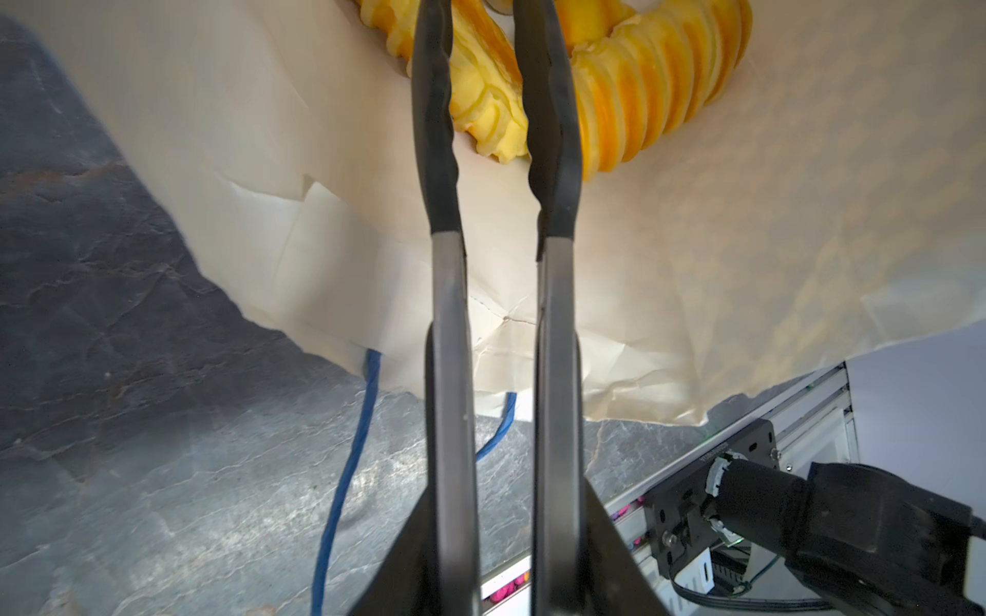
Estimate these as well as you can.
Which way and how far, horizontally and vertically, to line the fingers up with the glossy golden-orange fake bread at pixel (640, 96)?
(a) 78 millimeters to the right and 97 millimeters down
(b) 78 millimeters to the right and 97 millimeters up
(c) 78 millimeters to the left and 97 millimeters up
(d) 78 millimeters to the left and 97 millimeters down
b
What is the depth gap between the gripper fingertips and the glossy golden-orange fake bread at pixel (640, 96), along the approach direction only?
(a) 150 millimeters
(b) 248 millimeters
a
